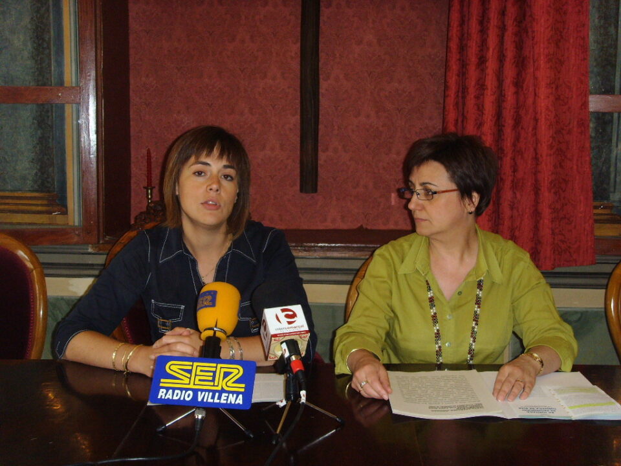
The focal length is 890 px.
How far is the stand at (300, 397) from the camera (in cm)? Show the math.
Edge pixels: (282, 354), (282, 444)
Real size ≈ 15.9 cm
Size in pixels = 444 - 354 = 90 px
Distance = focal length * real size / size in pixels = 890 * 15.9 / 90 = 157.2 cm
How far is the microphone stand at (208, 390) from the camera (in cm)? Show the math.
Edge pixels: (151, 384), (254, 384)
Real size ≈ 18.2 cm
Size in pixels = 254 - 151 = 103 px
Distance = focal length * real size / size in pixels = 890 * 18.2 / 103 = 157.3 cm
